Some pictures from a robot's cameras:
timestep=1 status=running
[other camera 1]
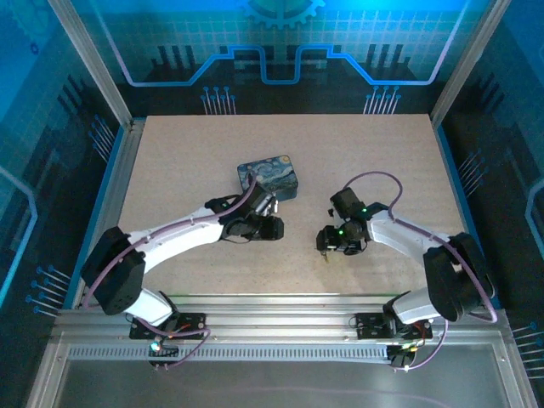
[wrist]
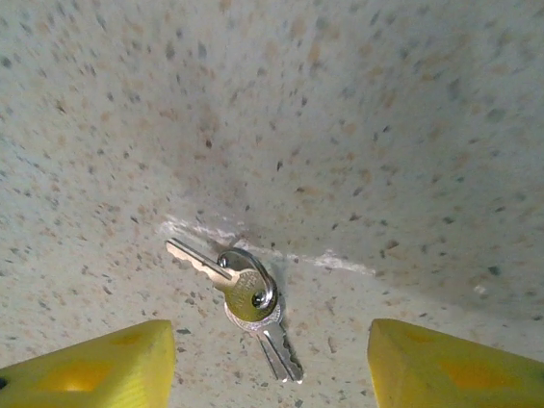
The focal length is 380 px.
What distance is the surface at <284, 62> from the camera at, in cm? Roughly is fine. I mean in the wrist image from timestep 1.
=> 10
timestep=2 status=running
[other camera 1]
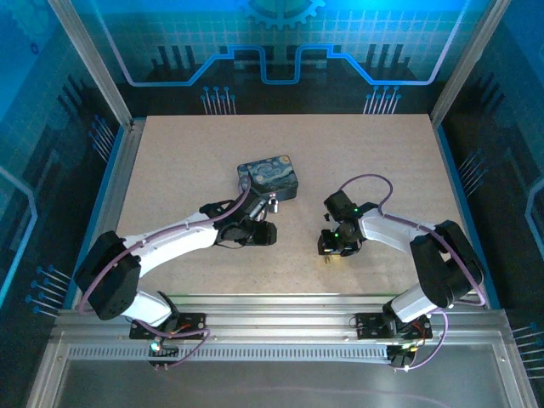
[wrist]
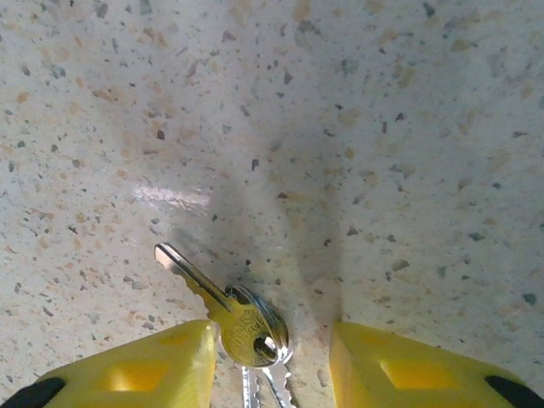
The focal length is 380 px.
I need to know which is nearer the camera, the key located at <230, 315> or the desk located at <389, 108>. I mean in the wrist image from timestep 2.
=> desk
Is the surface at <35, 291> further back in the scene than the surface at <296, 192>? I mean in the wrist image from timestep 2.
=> Yes.
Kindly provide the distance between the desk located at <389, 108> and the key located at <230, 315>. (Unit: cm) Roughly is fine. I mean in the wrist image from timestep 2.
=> 6
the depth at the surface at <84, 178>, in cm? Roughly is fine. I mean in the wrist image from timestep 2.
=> 9
